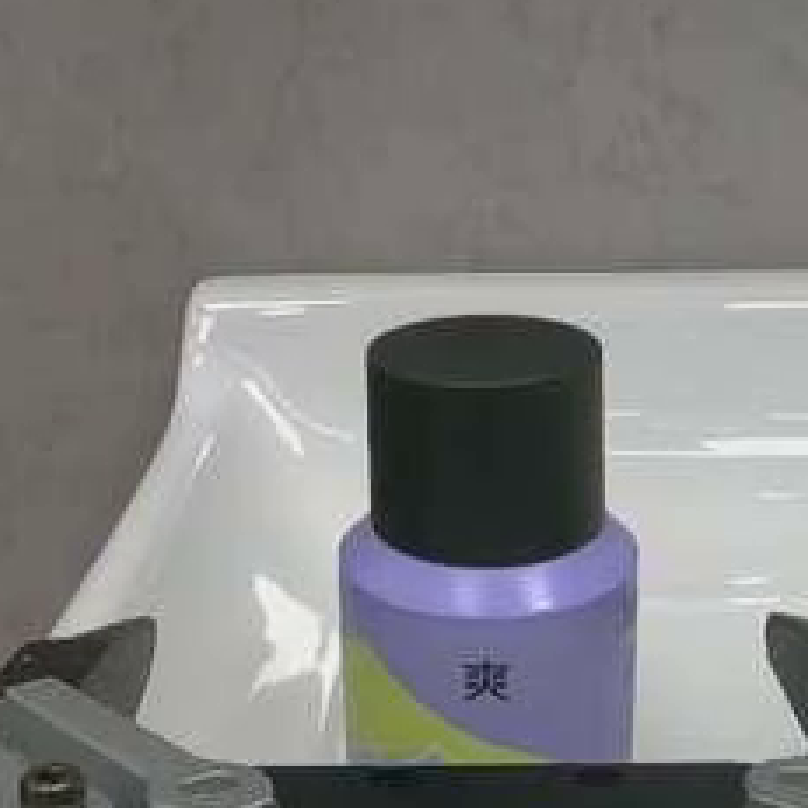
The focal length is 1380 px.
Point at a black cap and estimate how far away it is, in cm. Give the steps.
Pixel: (484, 407)
Edge pixels: (369, 440), (599, 440)
Apparent span = 599 - 369 = 230 px
Real span ≈ 3.3 cm
Depth = focal length · real span / apparent span = 1380 · 3.3 / 230 = 19.8 cm
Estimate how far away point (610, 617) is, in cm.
19.5
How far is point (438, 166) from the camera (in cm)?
42.6
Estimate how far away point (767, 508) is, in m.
0.387
